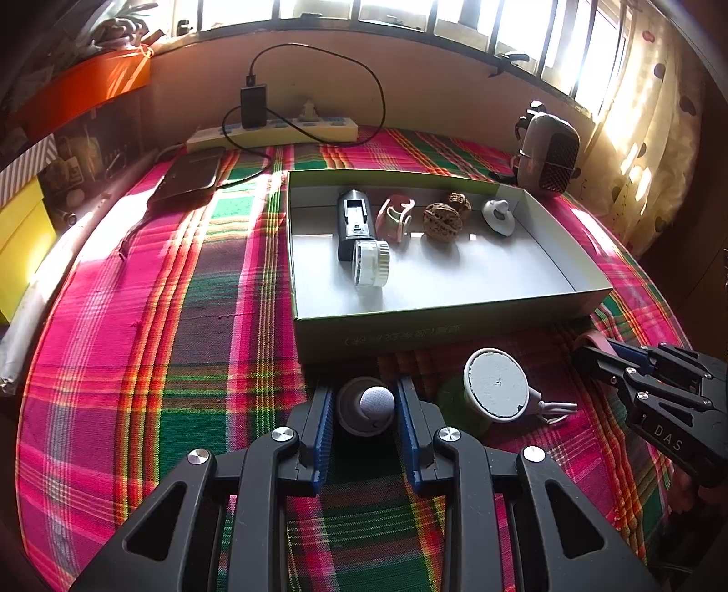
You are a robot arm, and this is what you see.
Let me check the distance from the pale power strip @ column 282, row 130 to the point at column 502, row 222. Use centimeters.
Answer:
approximately 31cm
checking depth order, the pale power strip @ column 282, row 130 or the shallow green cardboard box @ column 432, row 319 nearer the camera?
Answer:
the shallow green cardboard box
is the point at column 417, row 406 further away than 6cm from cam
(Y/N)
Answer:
Y
